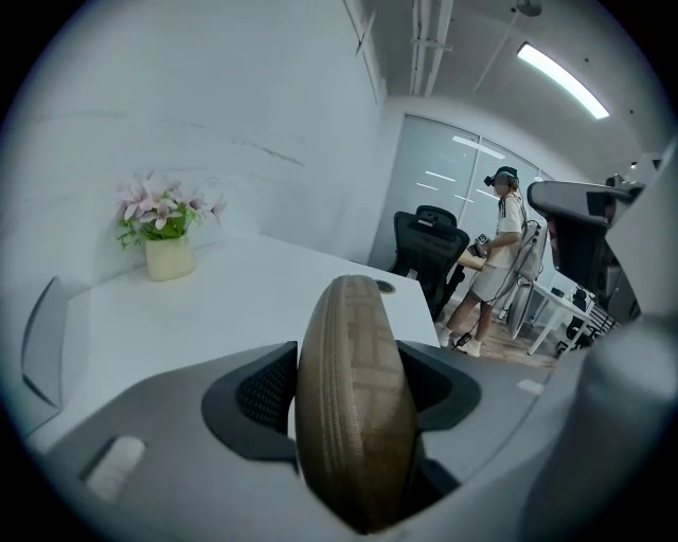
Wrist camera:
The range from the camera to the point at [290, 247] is 50.5 centimeters.
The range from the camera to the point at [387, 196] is 195.2 centimeters.
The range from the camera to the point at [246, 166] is 40.4 centimeters.
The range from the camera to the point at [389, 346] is 7.8 centimeters.
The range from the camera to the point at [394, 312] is 29.4 centimeters.
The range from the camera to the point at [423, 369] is 6.5 centimeters.
